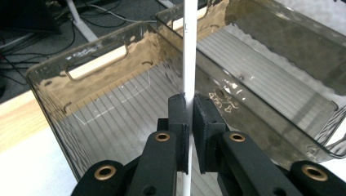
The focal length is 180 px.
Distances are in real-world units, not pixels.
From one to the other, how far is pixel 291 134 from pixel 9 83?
1.383 meters

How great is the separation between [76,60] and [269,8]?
292mm

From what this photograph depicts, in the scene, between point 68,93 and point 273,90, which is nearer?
point 68,93

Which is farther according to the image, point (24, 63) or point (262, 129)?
point (24, 63)

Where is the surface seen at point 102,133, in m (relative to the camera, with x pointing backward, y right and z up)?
(-0.230, -0.092, -0.046)

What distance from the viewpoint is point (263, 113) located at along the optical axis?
0.582ft

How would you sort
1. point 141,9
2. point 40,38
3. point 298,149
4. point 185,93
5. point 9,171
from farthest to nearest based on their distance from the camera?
1. point 141,9
2. point 40,38
3. point 9,171
4. point 298,149
5. point 185,93

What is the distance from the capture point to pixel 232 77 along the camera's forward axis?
188mm

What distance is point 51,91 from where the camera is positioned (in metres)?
0.220

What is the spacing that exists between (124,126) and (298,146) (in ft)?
0.641

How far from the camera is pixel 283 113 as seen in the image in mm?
255

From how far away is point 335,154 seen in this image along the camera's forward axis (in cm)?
14.8

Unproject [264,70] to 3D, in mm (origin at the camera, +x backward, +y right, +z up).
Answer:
(-296, 154, 46)

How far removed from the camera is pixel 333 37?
0.241 m

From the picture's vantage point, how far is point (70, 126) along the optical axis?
22.9 cm

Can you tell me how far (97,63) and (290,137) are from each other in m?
0.242

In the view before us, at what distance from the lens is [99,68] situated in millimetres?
247

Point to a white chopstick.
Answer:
(188, 52)
